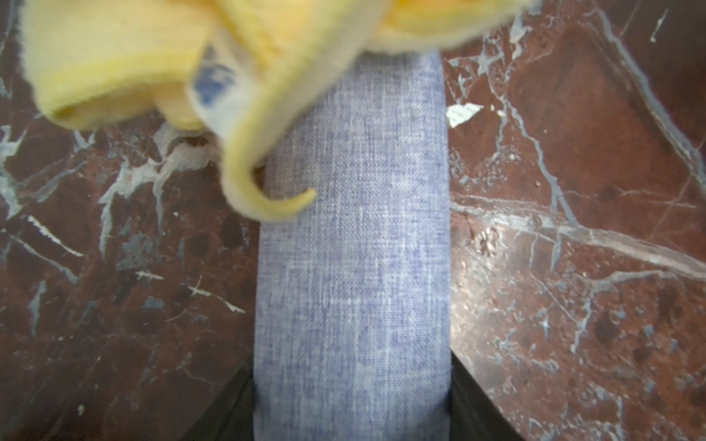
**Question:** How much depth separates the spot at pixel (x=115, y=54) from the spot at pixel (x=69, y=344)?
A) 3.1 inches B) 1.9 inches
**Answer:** B)

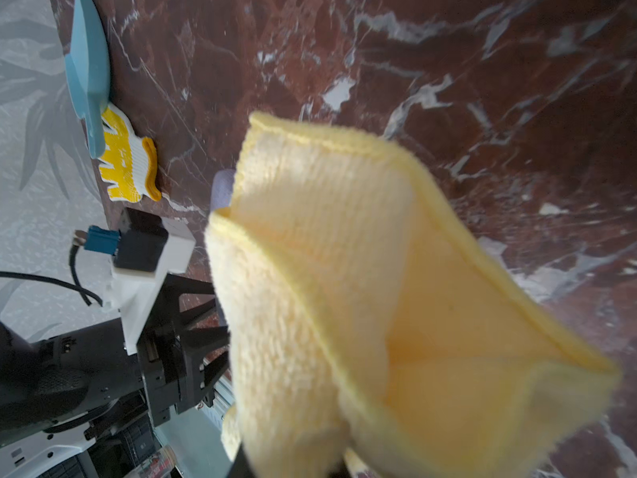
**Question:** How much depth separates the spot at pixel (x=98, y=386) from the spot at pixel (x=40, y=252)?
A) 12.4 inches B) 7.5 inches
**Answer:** A)

